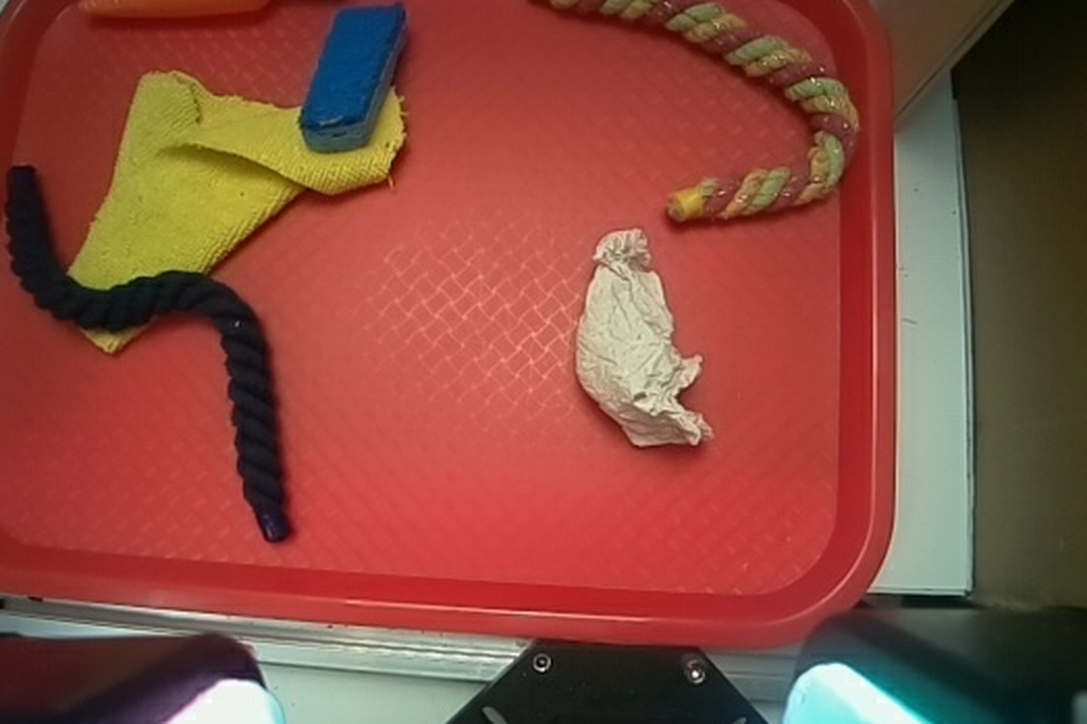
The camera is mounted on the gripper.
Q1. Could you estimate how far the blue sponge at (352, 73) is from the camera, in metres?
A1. 0.273 m

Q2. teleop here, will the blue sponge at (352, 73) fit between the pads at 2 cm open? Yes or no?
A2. no

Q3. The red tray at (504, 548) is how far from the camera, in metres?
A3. 0.281 m

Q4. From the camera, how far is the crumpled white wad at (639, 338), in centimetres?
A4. 25.1 cm

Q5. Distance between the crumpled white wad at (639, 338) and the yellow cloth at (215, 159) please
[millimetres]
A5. 196 mm

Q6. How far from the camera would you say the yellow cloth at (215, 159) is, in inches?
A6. 11.3 in

